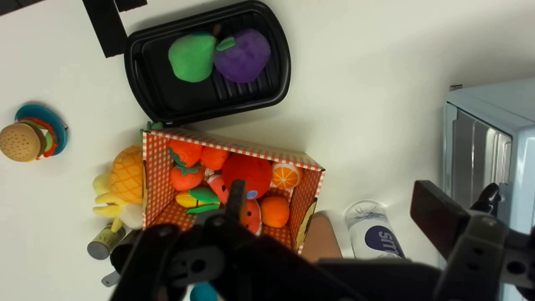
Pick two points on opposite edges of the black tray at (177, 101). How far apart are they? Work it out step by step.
True size ≈ 25.8 cm
Edges: (131, 88), (288, 45)
Apparent size = √((288 − 131)² + (88 − 45)²) = 163 px
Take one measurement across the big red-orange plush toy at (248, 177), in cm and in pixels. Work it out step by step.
True size ≈ 7.9 cm
Edges: (222, 171), (270, 182)
Apparent size = √((270 − 222)² + (182 − 171)²) = 49 px
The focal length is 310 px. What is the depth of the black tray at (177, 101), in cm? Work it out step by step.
Distance from the camera = focal length × true size / apparent size = 310 × 25.8 / 163 = 49.1 cm
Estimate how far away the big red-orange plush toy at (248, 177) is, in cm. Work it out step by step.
Distance from the camera = focal length × true size / apparent size = 310 × 7.9 / 49 = 50.0 cm
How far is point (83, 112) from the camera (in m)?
0.548
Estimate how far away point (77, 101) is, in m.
0.541
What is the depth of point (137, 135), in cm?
55.8
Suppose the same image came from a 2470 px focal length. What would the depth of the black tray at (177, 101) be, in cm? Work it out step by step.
Distance from the camera = focal length × true size / apparent size = 2470 × 25.8 / 163 = 391.0 cm
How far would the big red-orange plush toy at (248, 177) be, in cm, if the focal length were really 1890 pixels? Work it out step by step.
Distance from the camera = focal length × true size / apparent size = 1890 × 7.9 / 49 = 304.7 cm
